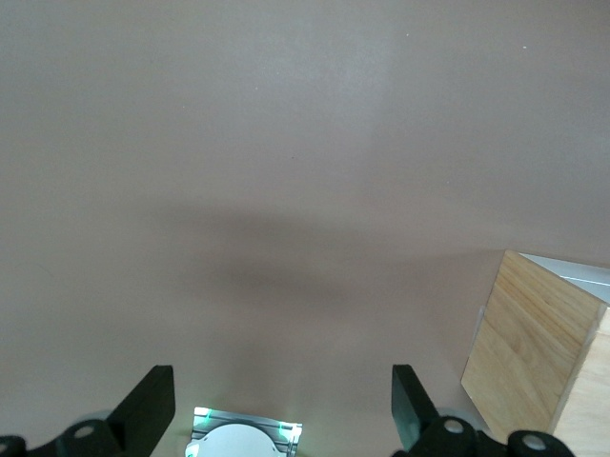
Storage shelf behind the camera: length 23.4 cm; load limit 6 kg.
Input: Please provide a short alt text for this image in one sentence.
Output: Two black gripper fingers extend over a plain greyish surface, with a light wooden object at the right.
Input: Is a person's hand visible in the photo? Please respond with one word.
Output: No
Input: Let me know the depth of the point at pixel (529, 353). Report lengths in centimeters. Answer in JSON.
Output: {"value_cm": 50.8}
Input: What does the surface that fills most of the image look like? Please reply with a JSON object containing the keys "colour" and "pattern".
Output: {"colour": "greyish beige", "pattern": "plain"}
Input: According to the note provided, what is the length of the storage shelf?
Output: 23.4 cm
